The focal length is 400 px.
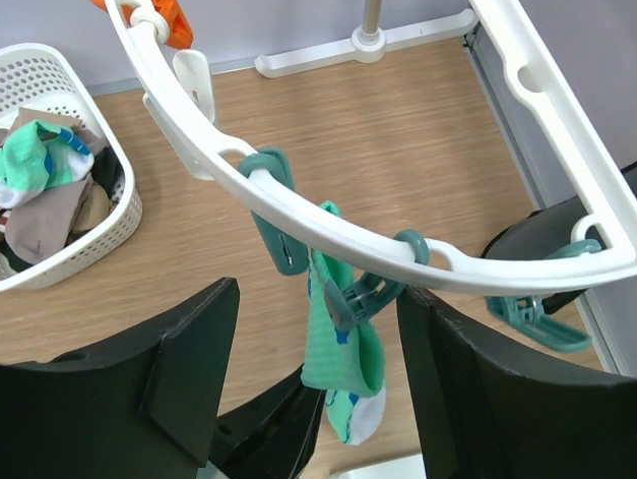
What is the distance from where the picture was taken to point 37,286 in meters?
0.501

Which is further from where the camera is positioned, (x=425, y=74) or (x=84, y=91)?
(x=425, y=74)

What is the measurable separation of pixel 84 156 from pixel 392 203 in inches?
16.09

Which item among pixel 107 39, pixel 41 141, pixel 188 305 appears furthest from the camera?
pixel 107 39

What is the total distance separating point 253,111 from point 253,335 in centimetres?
34.4

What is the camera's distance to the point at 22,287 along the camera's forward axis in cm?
48.5

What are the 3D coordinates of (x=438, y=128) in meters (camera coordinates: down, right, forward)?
(-0.167, 0.181, 0.598)

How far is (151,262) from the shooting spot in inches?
21.17

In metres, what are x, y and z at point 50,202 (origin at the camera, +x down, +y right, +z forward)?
(-0.045, -0.332, 0.491)

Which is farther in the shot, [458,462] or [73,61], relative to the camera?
[73,61]

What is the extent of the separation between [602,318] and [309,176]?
1.414 feet

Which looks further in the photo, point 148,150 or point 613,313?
point 148,150

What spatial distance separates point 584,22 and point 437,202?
0.885 ft

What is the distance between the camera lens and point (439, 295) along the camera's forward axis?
19.89 inches

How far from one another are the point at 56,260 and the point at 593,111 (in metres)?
0.657

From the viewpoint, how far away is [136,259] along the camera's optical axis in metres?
0.540

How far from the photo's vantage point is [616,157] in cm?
45.3

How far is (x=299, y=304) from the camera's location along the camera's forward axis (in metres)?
0.511

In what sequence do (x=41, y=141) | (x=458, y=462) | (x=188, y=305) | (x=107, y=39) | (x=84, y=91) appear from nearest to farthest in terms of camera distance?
(x=458, y=462) → (x=188, y=305) → (x=41, y=141) → (x=84, y=91) → (x=107, y=39)

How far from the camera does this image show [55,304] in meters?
0.521

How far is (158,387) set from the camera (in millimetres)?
79

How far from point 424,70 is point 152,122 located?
43.9 cm

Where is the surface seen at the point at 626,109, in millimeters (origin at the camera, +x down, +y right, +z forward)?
(-143, 339, 430)
